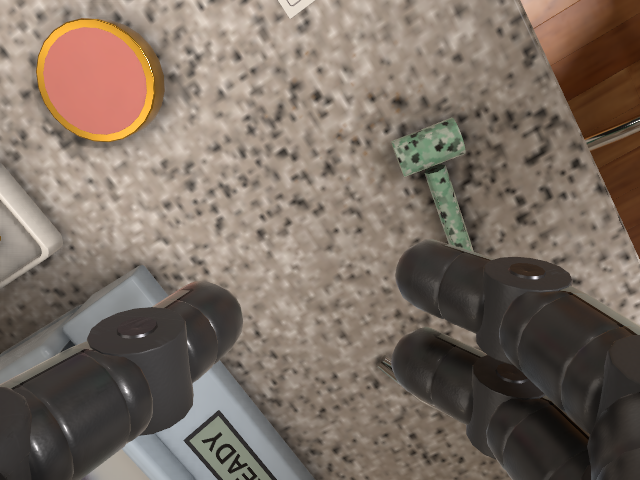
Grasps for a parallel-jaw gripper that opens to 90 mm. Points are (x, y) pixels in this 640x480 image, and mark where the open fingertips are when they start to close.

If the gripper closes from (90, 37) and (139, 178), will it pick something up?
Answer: No

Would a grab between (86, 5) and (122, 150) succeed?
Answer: Yes

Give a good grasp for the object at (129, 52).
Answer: [[83, 3], [126, 151]]

